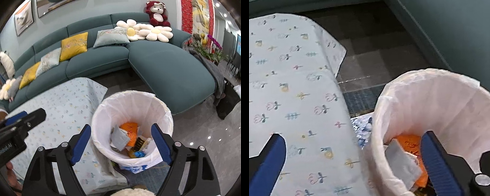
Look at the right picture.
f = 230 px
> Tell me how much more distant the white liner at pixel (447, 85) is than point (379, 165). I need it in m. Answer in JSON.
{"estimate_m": 0.126}
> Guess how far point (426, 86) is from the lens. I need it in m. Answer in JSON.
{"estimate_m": 0.405}
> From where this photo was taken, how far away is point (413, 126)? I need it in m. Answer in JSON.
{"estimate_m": 0.497}
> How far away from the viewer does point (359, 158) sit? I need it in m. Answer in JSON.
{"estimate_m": 0.310}
